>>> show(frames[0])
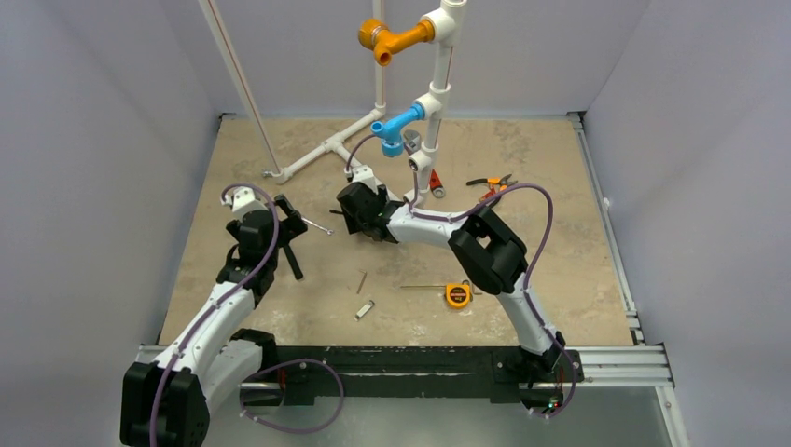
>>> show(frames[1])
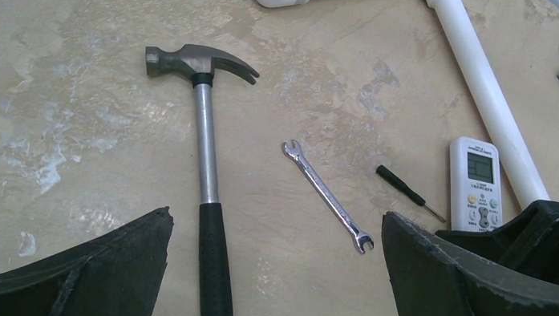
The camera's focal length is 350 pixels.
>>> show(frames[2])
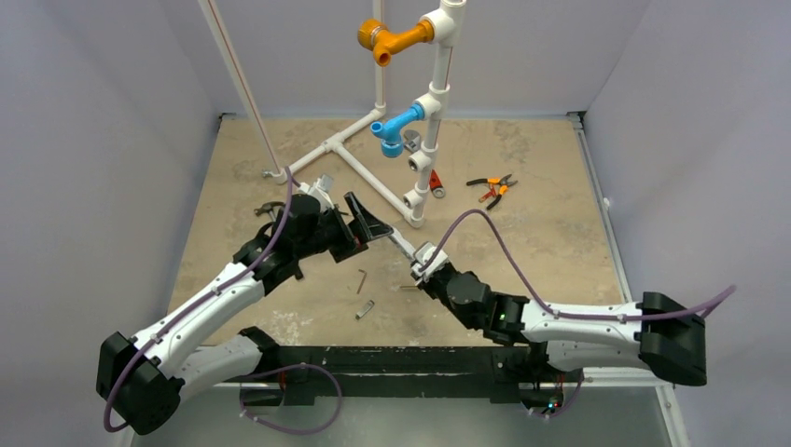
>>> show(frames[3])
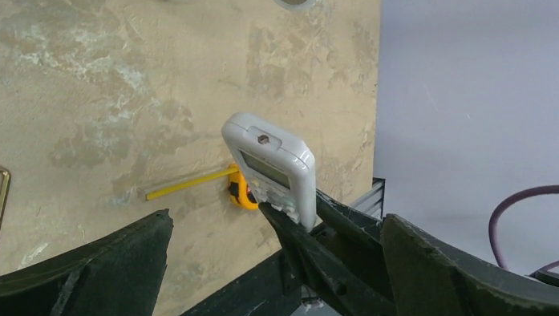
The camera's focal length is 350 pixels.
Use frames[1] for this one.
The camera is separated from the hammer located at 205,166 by 23.8 cm.
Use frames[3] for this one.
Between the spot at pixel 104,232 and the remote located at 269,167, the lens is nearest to the remote located at 269,167.
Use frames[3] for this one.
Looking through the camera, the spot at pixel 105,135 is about 27.6 cm away.
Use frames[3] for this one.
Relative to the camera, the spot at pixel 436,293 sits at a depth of 9.0 cm.
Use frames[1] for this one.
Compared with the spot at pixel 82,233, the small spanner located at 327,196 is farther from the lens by 5.2 cm.
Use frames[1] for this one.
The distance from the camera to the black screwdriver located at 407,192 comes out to 29.1 cm.
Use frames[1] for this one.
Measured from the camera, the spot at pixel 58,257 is 9.3 cm away.
